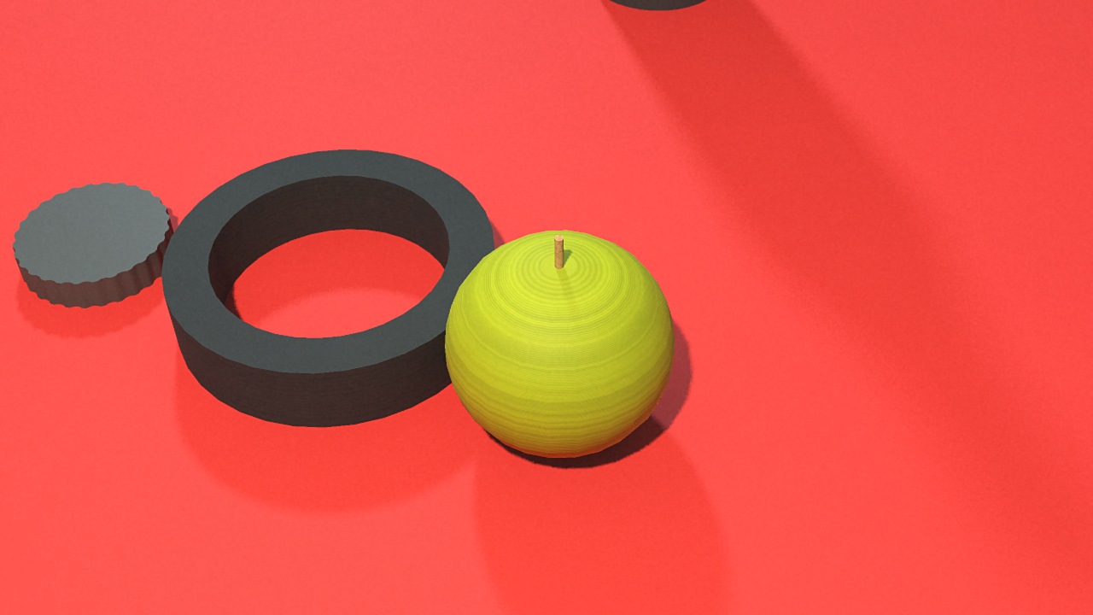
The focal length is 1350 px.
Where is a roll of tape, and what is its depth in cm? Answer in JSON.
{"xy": [295, 211], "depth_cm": 45.9}
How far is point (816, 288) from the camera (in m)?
0.447
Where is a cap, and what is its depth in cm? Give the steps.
Pixel: (93, 244)
Edges: (18, 265), (171, 224)
Span in the image = sqrt((171 - 18)**2 + (265 - 224)**2) = 158 px
Physical span ~ 5.0 cm
Distance from the camera = focal length * physical span / span in the image = 1350 * 5.0 / 158 = 42.7 cm
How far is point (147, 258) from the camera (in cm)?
44.6
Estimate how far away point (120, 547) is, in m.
0.376
